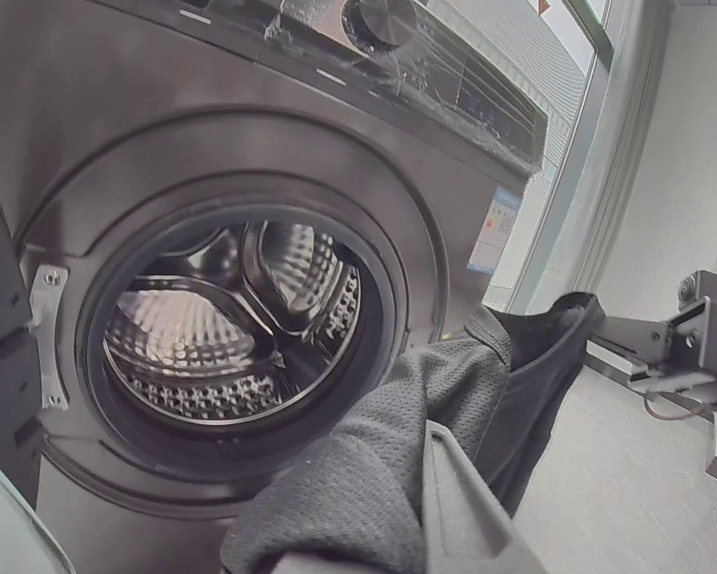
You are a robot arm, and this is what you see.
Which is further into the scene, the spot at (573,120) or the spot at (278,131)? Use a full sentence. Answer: Of the spot at (573,120) and the spot at (278,131), the one with the larger depth is the spot at (573,120).
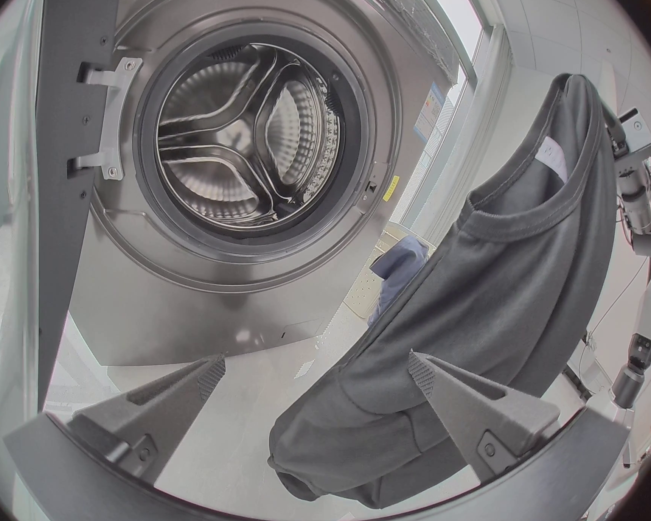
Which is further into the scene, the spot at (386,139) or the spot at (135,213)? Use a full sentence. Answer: Of the spot at (386,139) and the spot at (135,213), the one with the larger depth is the spot at (386,139).
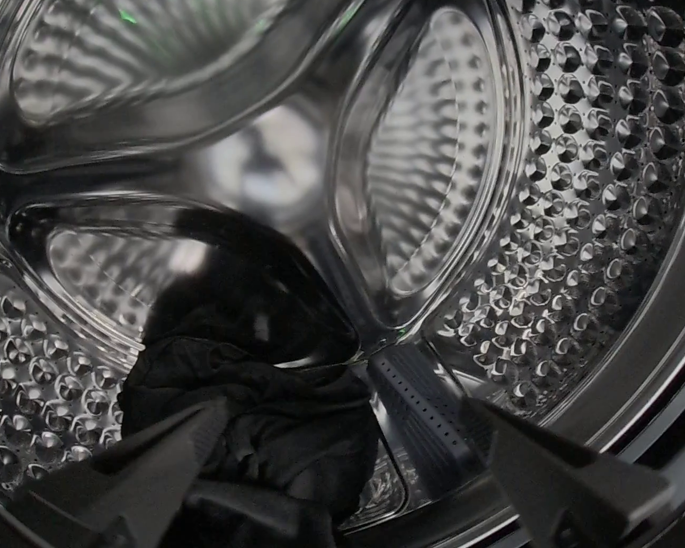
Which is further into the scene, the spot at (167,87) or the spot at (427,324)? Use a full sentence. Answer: Of the spot at (167,87) and the spot at (427,324), the one with the larger depth is the spot at (427,324).
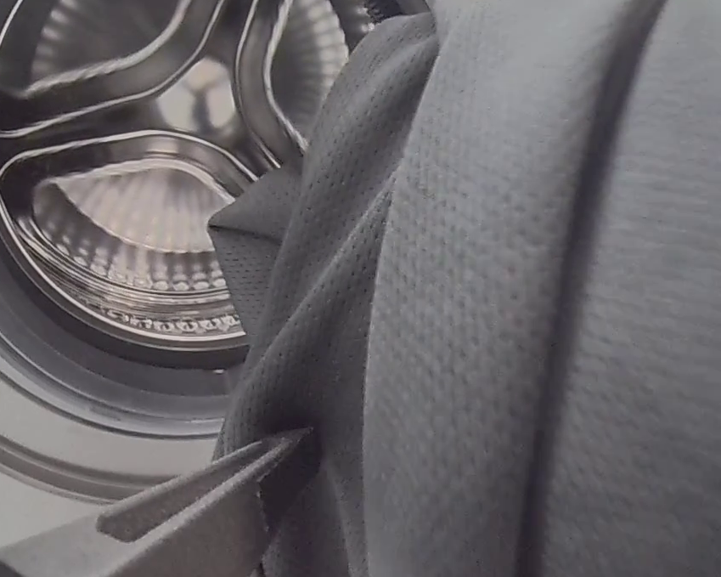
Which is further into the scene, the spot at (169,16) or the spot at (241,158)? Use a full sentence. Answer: Of the spot at (169,16) and the spot at (241,158), the one with the larger depth is the spot at (241,158).
